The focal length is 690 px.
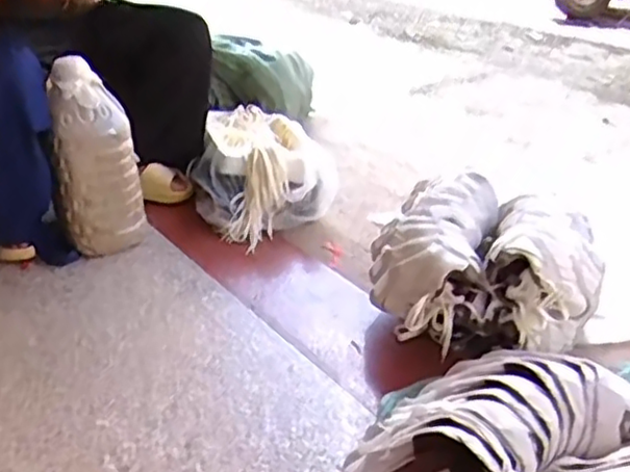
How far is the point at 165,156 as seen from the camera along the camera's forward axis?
1.809 meters

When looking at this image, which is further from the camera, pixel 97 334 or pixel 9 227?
pixel 9 227

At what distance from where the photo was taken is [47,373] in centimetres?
119.2

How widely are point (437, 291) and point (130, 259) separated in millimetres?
711

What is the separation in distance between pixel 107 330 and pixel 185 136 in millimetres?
663

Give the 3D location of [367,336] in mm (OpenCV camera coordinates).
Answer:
(100, 194, 1334)

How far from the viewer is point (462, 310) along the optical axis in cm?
125.4

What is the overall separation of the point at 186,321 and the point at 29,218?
16.99 inches

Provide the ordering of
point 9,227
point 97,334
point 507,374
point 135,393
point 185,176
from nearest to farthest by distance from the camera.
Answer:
point 507,374
point 135,393
point 97,334
point 9,227
point 185,176

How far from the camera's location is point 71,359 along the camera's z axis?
122.8 centimetres

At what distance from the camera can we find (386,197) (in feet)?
6.986

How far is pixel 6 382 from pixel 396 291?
27.83 inches

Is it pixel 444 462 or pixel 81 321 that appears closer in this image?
pixel 444 462

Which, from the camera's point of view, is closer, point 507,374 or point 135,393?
point 507,374

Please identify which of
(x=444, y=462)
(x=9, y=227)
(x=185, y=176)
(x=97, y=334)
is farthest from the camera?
(x=185, y=176)

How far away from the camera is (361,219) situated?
193.4 cm

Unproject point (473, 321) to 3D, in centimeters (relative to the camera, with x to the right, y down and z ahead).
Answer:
(29.0, 15.8, 127.5)

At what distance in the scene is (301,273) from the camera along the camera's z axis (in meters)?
1.582

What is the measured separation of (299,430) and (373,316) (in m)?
0.327

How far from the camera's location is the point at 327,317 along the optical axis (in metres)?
1.413

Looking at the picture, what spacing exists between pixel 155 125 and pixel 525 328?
3.405 ft

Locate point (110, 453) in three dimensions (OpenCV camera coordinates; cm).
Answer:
(-31.4, 33.6, 104.8)

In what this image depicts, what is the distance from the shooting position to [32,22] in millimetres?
1500
